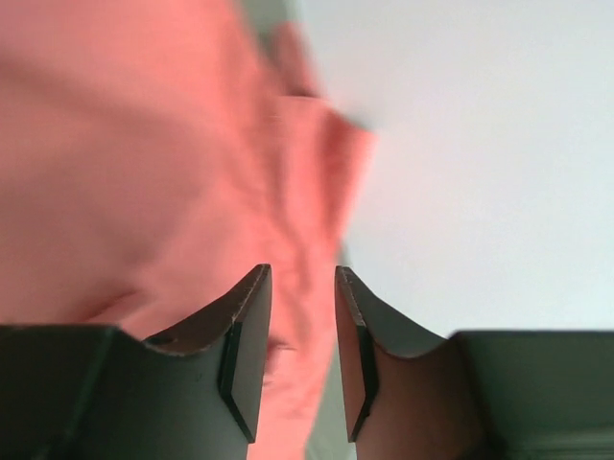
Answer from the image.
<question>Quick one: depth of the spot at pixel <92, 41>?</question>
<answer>0.130m.</answer>
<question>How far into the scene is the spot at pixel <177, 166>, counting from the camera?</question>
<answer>0.176m.</answer>
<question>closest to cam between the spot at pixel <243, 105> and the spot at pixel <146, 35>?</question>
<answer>The spot at pixel <146, 35>.</answer>
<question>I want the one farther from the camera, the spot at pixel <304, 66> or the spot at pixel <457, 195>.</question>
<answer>The spot at pixel <457, 195>.</answer>
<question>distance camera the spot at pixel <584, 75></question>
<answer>0.205m.</answer>
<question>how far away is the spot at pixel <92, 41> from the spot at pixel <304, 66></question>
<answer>0.142m.</answer>
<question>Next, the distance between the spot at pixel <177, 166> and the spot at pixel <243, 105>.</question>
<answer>0.055m.</answer>
